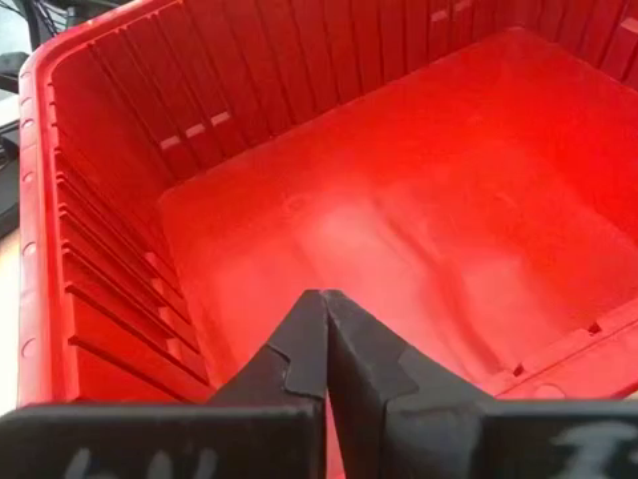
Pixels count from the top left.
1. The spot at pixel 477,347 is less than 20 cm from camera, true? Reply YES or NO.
NO
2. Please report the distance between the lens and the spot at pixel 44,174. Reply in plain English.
The z-distance from the camera to the spot at pixel 44,174 is 27.3 cm.
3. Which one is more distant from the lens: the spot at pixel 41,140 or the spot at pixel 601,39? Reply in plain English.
Seen from the camera, of the spot at pixel 41,140 and the spot at pixel 601,39 the further one is the spot at pixel 601,39.
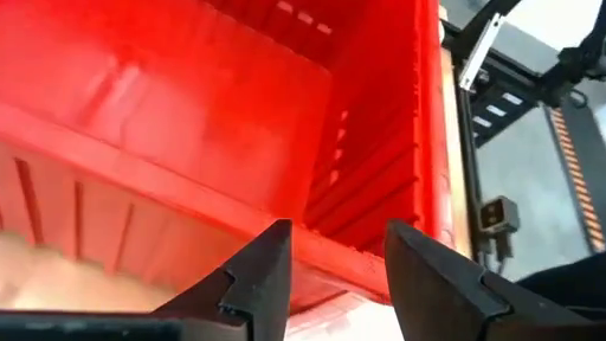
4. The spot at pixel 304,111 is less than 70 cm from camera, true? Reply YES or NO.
YES
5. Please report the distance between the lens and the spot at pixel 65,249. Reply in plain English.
The z-distance from the camera to the spot at pixel 65,249 is 29.2 cm.
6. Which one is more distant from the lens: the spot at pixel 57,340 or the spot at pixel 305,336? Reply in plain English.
Seen from the camera, of the spot at pixel 57,340 and the spot at pixel 305,336 the further one is the spot at pixel 305,336.
